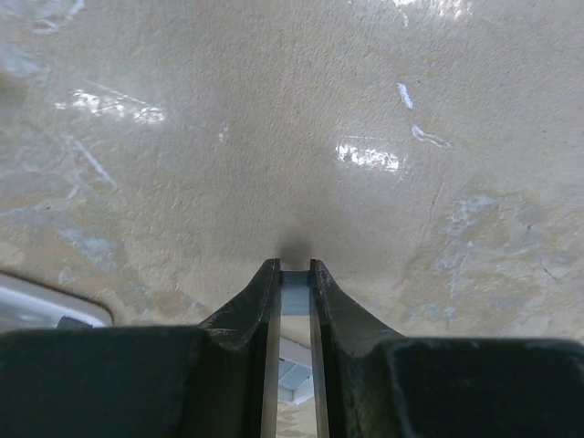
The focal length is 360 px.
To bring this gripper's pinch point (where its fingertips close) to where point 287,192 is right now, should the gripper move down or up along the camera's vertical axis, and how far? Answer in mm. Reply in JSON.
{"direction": "up", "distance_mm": 30}

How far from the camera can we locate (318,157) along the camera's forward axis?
0.134 meters

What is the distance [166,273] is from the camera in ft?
0.524

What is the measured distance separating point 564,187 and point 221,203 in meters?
0.139

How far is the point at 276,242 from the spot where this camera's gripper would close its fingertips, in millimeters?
14

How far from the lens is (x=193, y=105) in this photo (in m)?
0.122

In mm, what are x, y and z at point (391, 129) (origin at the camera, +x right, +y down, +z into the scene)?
(33, -34, 129)

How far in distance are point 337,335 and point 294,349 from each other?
0.122 metres

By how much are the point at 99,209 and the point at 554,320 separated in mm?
227

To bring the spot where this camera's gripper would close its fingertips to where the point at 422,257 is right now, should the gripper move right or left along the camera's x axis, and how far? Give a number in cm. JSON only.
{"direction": "right", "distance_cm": 5.7}

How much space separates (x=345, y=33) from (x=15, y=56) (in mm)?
104

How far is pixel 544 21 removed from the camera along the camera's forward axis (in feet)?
0.368

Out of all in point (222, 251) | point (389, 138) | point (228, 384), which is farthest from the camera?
point (222, 251)

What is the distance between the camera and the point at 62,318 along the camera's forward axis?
6.25 inches

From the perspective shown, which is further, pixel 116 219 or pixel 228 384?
pixel 116 219

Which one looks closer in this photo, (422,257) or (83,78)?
(83,78)

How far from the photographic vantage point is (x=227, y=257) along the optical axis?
15.6cm

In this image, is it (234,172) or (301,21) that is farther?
(234,172)

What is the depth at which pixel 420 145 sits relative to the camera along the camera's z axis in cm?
13.3

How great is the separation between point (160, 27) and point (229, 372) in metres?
0.106

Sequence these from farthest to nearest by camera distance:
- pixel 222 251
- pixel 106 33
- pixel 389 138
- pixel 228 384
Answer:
pixel 222 251 > pixel 389 138 > pixel 106 33 > pixel 228 384

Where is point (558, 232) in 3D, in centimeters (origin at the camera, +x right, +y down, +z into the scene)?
(11.5, 0.3, 15.7)

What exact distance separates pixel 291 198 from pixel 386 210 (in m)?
0.039

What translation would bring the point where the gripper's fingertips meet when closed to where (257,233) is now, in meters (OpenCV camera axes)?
(-0.016, -0.014, 0.001)

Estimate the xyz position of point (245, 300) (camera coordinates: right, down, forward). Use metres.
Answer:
(-0.015, 0.021, 0.097)

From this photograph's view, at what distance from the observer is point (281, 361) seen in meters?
0.177

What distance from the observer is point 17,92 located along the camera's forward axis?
117mm
